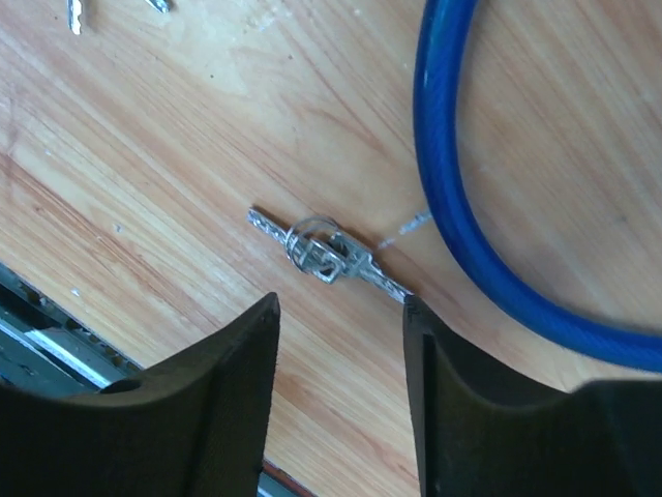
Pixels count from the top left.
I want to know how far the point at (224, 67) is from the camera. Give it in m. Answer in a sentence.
The image puts the point at (224, 67) at a depth of 0.138 metres.
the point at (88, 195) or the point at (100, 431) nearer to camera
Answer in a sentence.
Comparing the point at (88, 195) and the point at (100, 431), the smaller distance from the camera belongs to the point at (100, 431).
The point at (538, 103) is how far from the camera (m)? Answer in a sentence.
The image puts the point at (538, 103) at a depth of 0.117 metres.
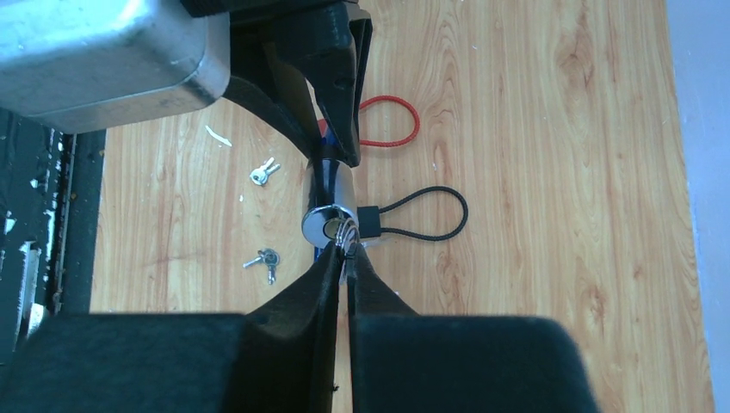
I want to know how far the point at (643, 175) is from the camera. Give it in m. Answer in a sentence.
The image puts the point at (643, 175) at a depth of 0.477 metres.
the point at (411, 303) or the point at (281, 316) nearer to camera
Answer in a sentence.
Comparing the point at (411, 303) and the point at (281, 316), the smaller distance from the camera belongs to the point at (281, 316).
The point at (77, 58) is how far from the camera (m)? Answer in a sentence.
The image puts the point at (77, 58) at a depth of 0.055 metres.
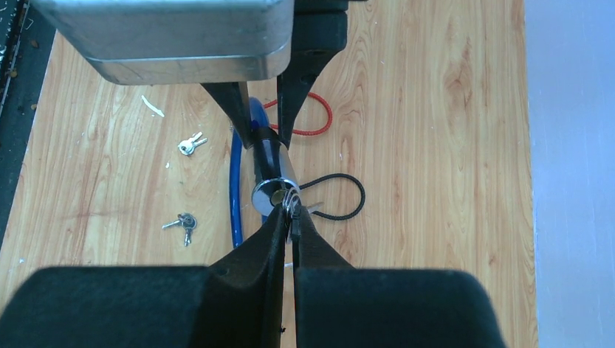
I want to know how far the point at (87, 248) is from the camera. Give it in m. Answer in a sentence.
The image puts the point at (87, 248) at a depth of 0.329 metres.
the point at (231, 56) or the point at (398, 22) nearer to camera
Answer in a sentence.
Comparing the point at (231, 56) and the point at (398, 22), the smaller distance from the camera belongs to the point at (231, 56).
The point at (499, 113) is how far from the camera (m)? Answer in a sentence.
The image puts the point at (499, 113) at a depth of 0.537 metres.
